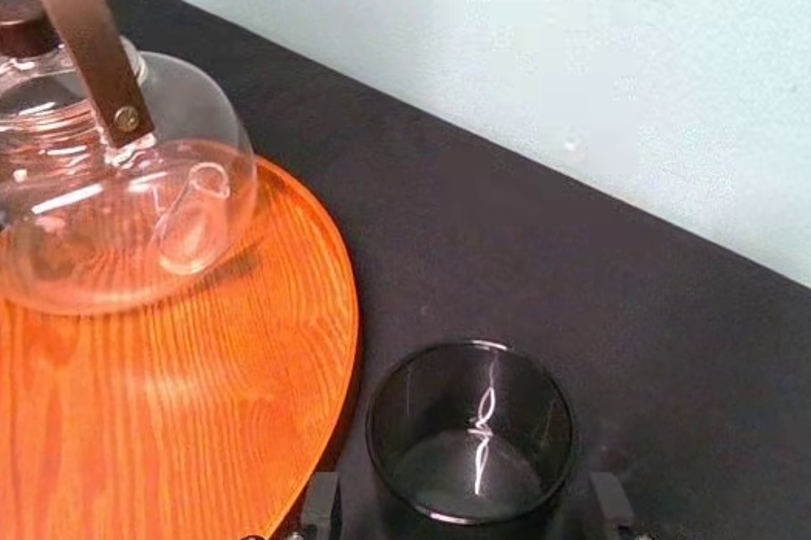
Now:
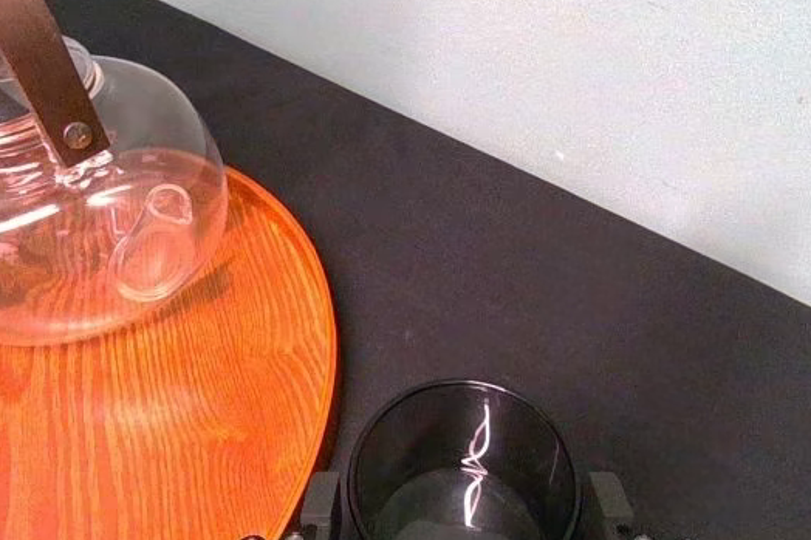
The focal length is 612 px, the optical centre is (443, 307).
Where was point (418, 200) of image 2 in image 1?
[434, 187]
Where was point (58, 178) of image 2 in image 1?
[107, 159]
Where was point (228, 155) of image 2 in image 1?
[257, 145]
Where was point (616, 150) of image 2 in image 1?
[622, 139]
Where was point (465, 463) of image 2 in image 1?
[473, 425]
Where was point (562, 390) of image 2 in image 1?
[568, 360]
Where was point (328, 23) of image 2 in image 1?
[350, 23]
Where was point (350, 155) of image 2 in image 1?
[370, 146]
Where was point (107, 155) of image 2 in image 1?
[151, 138]
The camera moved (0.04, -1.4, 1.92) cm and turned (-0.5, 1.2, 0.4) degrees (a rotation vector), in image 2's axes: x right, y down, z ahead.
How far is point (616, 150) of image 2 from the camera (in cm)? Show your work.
Same point in image 1: (622, 139)
Lens distortion: small
Corrected for the turn = (622, 139) rotated by (0.5, -1.2, -0.4) degrees = (607, 133)
Parallax in y = 133 - 150 = -17 px
Pixels from centre = 133 - 307 = -174 px
Depth = (focal length * move down - pixels from centre * move ahead) / parallax = (612 * (-1.4) - (-174) * 1.92) / (-17) = (-856.8 - (-334.08)) / (-17) = -522.72 / (-17) = 30.7 cm
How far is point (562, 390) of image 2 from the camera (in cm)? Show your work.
Same point in image 1: (568, 360)
Lens distortion: small
Corrected for the turn = (568, 360) rotated by (0.5, -1.2, -0.4) degrees = (555, 354)
Parallax in y = 354 - 390 = -36 px
Pixels from centre = 354 - 307 = 47 px
Depth = (focal length * move down - pixels from centre * move ahead) / parallax = (612 * (-1.4) - 47 * 1.92) / (-36) = (-856.8 - 90.24) / (-36) = -947.04 / (-36) = 26.3 cm
